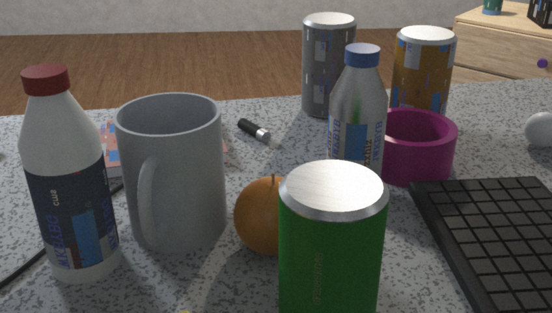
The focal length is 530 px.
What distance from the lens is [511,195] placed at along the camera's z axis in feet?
1.63

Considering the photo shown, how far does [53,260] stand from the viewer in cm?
41.4

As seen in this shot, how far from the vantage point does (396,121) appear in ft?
1.95

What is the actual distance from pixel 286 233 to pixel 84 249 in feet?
0.59

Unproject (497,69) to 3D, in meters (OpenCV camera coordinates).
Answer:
(0.663, -0.260, 1.592)

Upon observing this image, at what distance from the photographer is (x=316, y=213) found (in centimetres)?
29.4

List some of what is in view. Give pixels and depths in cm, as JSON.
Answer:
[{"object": "bottle", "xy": [67, 178], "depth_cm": 37.5}, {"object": "battery", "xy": [254, 130], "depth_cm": 62.9}, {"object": "mug", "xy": [175, 168], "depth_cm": 41.3}]

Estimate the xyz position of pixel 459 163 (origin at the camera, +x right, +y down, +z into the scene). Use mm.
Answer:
(200, 8, 581)

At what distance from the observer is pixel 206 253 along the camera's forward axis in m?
0.45

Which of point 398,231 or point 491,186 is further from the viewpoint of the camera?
point 491,186

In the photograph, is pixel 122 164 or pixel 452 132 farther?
pixel 452 132

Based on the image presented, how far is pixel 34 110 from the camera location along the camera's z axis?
361 mm

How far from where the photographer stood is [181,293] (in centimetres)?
40.9

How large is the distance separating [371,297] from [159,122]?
0.825 feet

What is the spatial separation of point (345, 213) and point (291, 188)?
0.124 feet

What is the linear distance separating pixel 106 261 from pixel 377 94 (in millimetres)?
264

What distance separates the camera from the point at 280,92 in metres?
2.91

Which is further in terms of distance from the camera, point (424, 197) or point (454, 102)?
point (454, 102)
